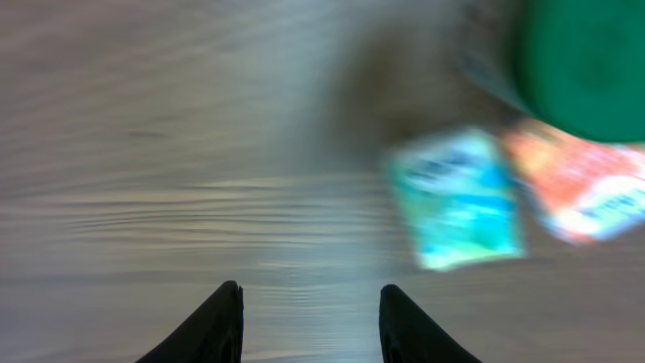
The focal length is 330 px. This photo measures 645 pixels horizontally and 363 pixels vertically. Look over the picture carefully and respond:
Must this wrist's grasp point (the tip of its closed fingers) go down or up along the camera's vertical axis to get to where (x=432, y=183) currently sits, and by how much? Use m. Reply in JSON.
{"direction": "up", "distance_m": 0.033}

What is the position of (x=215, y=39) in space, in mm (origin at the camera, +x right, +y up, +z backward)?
(-58, 78, -180)

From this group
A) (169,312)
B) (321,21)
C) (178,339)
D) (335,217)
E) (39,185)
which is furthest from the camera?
(169,312)

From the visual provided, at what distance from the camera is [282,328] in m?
0.273

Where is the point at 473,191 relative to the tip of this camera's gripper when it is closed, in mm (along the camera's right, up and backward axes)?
(80, 29, -74)

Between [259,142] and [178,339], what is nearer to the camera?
[178,339]

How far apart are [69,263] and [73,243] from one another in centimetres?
2.6

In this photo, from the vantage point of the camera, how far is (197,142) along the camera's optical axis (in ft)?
0.685

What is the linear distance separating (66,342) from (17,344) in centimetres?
6.1

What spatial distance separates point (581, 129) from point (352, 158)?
11.8 centimetres

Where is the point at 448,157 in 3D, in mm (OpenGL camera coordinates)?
(67, 12, -168)

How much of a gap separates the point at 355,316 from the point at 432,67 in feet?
0.621

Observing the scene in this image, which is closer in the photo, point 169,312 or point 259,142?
point 259,142

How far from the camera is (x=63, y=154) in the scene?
0.743ft

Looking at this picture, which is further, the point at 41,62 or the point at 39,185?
the point at 39,185

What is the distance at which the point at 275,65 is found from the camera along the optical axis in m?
0.182

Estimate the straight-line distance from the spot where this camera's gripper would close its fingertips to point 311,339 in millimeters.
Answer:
205

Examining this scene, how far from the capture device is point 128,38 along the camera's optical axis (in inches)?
7.33

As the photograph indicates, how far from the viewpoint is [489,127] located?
7.12 inches

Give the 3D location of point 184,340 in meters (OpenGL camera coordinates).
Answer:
(-0.026, -0.031, -0.062)

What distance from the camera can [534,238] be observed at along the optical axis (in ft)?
0.677

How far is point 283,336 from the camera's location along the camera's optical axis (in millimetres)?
277

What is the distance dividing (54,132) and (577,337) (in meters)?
0.396

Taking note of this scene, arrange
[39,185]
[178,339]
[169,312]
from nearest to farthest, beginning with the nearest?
[178,339] → [39,185] → [169,312]

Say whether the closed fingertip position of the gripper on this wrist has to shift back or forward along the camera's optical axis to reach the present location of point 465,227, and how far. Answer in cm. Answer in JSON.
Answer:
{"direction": "forward", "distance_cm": 8.2}

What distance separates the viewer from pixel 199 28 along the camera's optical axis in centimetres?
17.9

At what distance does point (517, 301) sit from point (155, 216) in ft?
0.877
